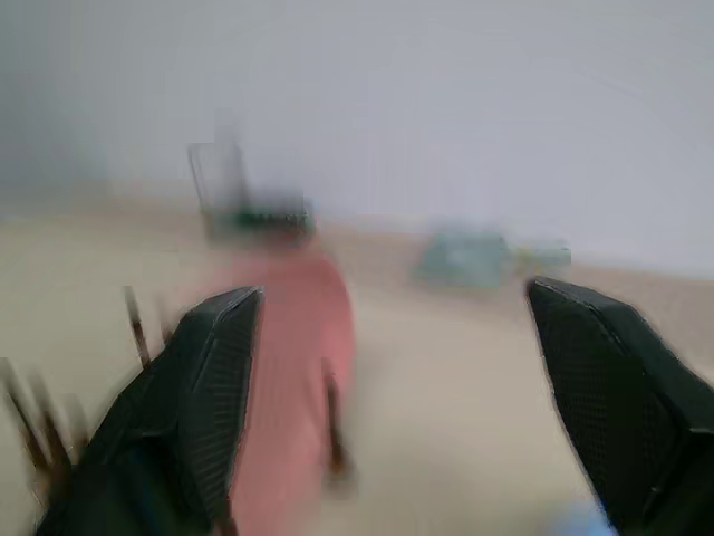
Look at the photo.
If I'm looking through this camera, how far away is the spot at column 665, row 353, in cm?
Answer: Around 7cm.
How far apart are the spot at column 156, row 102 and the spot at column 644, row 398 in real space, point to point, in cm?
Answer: About 89cm.
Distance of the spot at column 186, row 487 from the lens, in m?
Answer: Roughly 0.06m.
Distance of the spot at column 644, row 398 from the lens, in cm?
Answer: The depth is 6cm.
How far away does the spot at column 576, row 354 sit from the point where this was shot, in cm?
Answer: Depth: 8cm.
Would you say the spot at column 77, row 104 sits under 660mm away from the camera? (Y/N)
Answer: N
